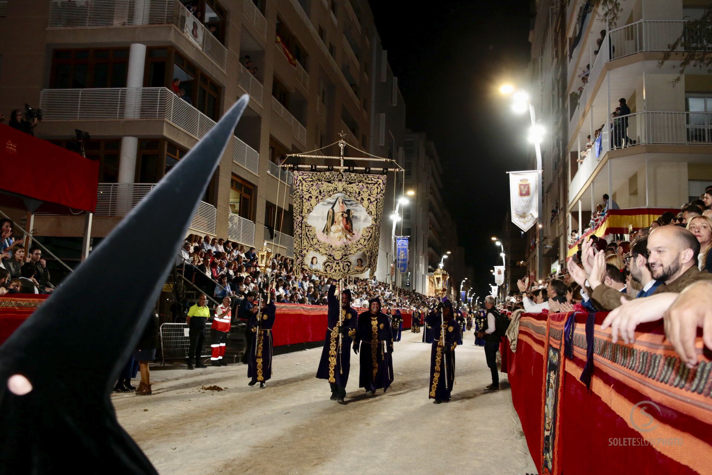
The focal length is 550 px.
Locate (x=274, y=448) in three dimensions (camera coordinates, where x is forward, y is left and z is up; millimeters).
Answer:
(6238, 919, -2384)

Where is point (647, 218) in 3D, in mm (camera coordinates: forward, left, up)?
(15438, -8149, 523)

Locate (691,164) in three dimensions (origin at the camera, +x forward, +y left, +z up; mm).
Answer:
(18141, -11001, 2380)

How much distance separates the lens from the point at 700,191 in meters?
18.2

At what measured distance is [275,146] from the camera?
30.5 meters

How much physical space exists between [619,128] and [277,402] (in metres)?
14.6

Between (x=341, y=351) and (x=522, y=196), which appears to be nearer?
(x=341, y=351)

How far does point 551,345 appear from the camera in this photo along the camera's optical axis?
5.05 m

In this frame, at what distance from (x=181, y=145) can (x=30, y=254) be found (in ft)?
32.1

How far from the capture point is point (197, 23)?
2173 cm

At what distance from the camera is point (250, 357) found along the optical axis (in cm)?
1143

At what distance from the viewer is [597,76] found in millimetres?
19484

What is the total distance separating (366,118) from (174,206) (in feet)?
165

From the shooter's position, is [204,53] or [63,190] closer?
[63,190]

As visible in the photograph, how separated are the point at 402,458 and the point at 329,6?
37800 mm

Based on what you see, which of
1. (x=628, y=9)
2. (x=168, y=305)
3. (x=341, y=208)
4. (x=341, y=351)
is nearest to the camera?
(x=341, y=351)

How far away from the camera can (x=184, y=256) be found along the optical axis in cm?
1678

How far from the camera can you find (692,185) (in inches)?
718

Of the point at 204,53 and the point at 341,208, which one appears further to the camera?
the point at 204,53

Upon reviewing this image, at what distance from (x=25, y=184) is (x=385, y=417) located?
868 cm

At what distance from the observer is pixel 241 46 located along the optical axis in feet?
91.2

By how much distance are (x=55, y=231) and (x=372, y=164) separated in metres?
30.5

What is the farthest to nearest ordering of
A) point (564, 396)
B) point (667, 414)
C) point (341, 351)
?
1. point (341, 351)
2. point (564, 396)
3. point (667, 414)
